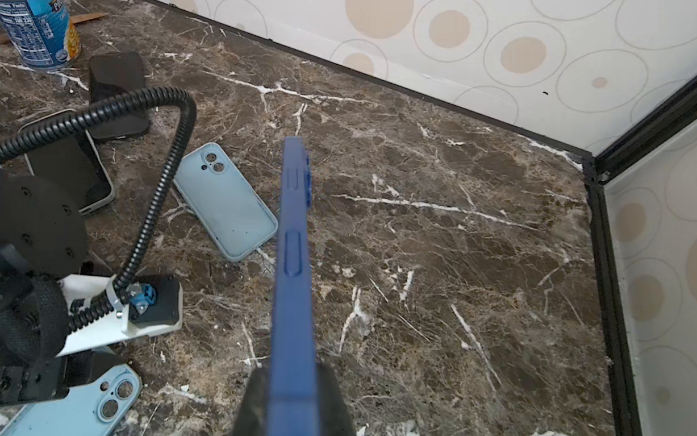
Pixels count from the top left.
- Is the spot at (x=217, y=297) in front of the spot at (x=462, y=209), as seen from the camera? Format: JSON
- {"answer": true}
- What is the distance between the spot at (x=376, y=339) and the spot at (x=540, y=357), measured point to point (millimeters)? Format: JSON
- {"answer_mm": 185}
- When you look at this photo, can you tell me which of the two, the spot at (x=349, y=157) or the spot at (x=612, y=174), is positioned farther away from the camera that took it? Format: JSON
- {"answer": "spot at (x=612, y=174)"}
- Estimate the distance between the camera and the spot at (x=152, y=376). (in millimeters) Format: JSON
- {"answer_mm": 364}
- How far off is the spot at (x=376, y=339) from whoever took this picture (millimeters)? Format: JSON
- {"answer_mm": 436}
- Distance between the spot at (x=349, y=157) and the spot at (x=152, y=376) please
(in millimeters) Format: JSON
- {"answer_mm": 340}
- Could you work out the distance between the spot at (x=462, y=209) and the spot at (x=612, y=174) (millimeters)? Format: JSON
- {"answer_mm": 301}
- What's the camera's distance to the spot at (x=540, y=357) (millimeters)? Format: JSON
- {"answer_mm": 475}
